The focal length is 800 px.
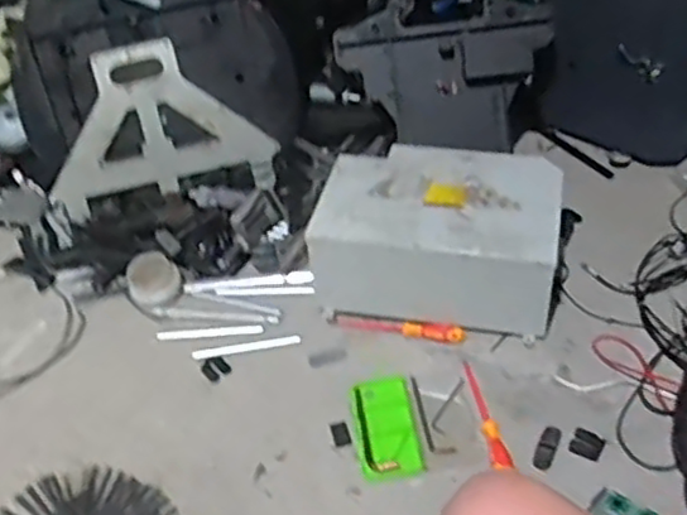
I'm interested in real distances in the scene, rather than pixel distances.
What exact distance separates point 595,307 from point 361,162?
528mm

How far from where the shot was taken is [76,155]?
1.72m

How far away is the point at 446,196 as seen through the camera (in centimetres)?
145.4

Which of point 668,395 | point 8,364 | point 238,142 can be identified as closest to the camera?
point 668,395

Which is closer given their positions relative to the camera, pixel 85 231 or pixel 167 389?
pixel 167 389

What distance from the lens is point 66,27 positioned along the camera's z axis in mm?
1656

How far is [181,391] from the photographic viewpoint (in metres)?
1.44

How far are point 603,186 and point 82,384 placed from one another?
1188mm

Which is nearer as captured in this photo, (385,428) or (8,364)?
(385,428)

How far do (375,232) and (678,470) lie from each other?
2.023 feet

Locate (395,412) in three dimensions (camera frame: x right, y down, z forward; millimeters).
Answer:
(90, 264, 1373)

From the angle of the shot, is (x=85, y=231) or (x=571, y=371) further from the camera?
(x=85, y=231)

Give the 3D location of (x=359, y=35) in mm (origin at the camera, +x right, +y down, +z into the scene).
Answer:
(33, -468, 1698)

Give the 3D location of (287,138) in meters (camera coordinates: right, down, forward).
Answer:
(-0.122, -0.259, 1.753)

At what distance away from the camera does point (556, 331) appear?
144.2cm

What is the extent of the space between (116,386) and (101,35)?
710mm

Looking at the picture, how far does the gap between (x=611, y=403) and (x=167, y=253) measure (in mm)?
904

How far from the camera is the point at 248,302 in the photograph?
158.5 cm

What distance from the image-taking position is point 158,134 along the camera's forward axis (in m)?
1.72

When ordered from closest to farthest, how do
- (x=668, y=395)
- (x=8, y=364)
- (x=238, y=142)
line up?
1. (x=668, y=395)
2. (x=8, y=364)
3. (x=238, y=142)

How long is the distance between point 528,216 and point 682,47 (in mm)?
603

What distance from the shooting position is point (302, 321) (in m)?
1.53

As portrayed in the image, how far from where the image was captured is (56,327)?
5.259 feet
